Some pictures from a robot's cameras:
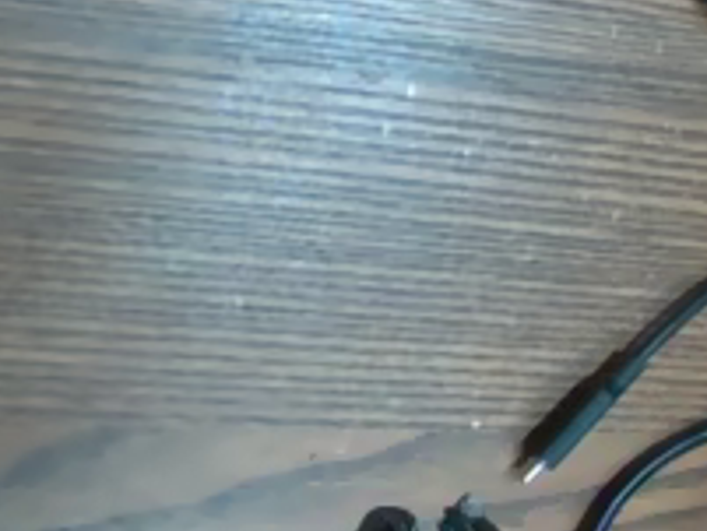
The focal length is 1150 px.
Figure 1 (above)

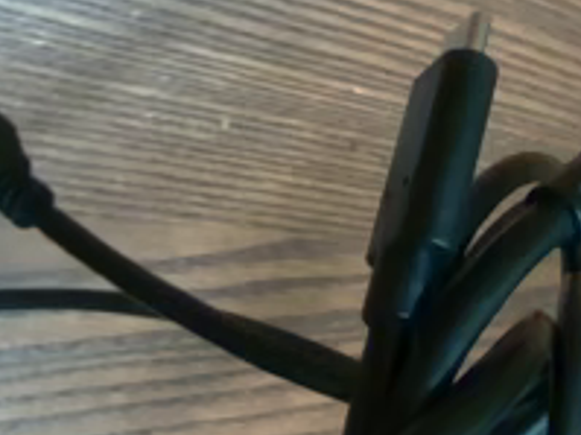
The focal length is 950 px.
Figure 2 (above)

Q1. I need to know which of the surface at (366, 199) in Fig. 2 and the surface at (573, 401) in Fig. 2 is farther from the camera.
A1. That's the surface at (366, 199) in Fig. 2.

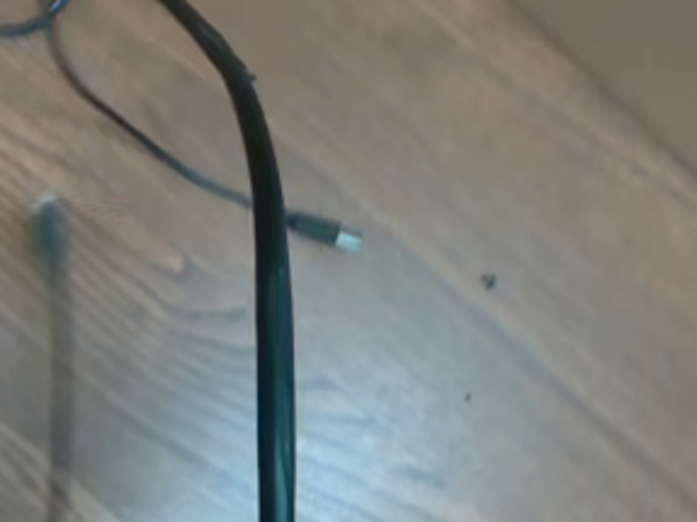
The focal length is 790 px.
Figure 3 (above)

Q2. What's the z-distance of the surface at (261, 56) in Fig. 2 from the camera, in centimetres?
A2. 26.5 cm from the camera.

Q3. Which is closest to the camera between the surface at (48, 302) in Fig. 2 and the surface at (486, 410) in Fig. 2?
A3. That would be the surface at (486, 410) in Fig. 2.

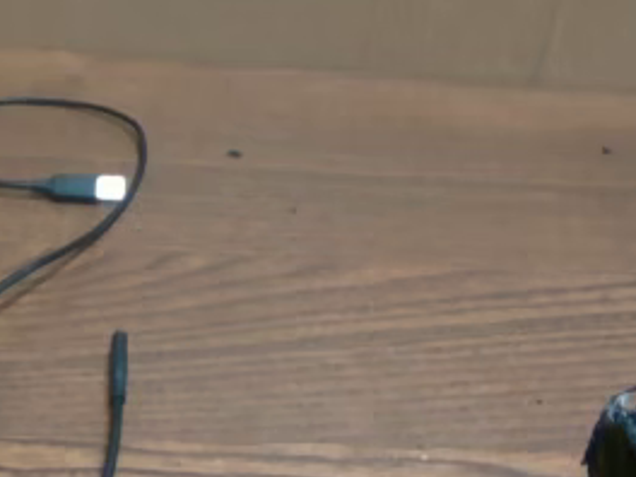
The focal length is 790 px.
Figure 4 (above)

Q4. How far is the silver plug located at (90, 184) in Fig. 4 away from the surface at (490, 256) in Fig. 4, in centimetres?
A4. Roughly 22.4 cm.

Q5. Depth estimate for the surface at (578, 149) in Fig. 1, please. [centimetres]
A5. I'd say 27.3 cm.

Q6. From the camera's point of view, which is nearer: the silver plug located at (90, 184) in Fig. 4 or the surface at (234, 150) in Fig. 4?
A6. The silver plug located at (90, 184) in Fig. 4, I think.

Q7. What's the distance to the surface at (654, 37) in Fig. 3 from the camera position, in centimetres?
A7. 46.4 cm from the camera.

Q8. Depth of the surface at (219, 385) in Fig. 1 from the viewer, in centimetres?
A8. Maybe 26.1 cm.

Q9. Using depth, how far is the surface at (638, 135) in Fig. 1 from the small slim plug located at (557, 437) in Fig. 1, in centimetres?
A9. They're about 7.6 cm apart.

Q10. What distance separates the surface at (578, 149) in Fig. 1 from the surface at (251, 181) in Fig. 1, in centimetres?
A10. Somewhere around 7.9 cm.

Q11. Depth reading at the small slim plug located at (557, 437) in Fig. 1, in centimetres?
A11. Roughly 27.7 cm from the viewpoint.

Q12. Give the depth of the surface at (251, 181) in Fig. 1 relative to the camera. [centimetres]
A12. Maybe 25.8 cm.

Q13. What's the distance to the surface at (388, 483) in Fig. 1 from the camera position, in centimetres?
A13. I'd estimate 27.2 cm.

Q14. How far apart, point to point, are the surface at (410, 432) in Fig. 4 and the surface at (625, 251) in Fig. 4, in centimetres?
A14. They're about 20.7 cm apart.

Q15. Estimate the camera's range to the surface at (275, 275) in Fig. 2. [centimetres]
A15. It's roughly 28.6 cm from the lens.

